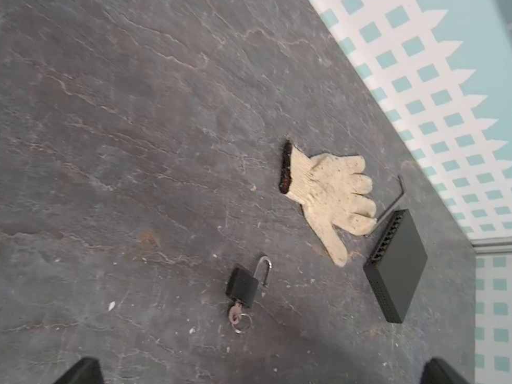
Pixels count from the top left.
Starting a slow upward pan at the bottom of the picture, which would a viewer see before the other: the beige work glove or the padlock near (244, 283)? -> the padlock
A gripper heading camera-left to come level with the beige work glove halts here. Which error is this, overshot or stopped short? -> overshot
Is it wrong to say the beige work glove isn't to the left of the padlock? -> no
